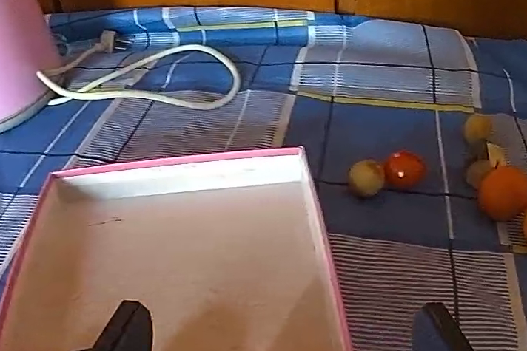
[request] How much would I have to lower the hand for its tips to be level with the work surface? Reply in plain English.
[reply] The drop is 111mm.
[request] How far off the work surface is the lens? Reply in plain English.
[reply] It's 225mm up.
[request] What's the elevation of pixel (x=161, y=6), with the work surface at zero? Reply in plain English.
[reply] Its height is 38mm.
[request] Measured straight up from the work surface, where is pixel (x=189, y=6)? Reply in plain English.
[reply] It's 35mm up.
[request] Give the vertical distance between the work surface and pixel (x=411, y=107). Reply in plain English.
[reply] Its height is 0mm.
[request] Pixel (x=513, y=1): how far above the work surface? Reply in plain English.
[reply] Its height is 59mm.
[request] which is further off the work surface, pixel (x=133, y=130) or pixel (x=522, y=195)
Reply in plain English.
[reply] It's pixel (x=522, y=195).
